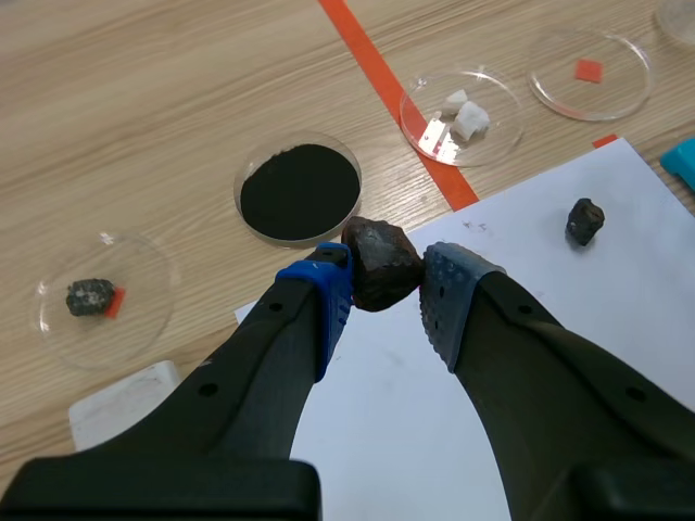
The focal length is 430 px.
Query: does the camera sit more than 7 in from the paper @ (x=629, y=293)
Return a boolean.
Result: true
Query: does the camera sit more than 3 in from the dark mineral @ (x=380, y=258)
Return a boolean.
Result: true
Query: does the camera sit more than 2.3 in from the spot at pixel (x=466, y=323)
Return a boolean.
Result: true
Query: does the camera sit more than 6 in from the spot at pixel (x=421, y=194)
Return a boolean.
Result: true
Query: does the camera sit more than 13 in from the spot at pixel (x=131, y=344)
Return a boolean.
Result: false
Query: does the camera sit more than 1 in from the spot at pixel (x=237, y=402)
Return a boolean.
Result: true
